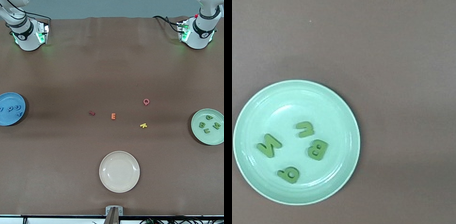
| pixel (446, 16)–the pale green plate @ (253, 174) distance | 40 cm |
| the green letters @ (319, 148) / pixel (391, 74) distance | 16 cm |
| depth to the pale green plate @ (253, 174) | 58 cm |
| camera depth of pixel (427, 199) | 61 cm |
| sensor-to-green letters @ (319, 148) distance | 59 cm |
| distance camera to pixel (272, 74) | 58 cm |
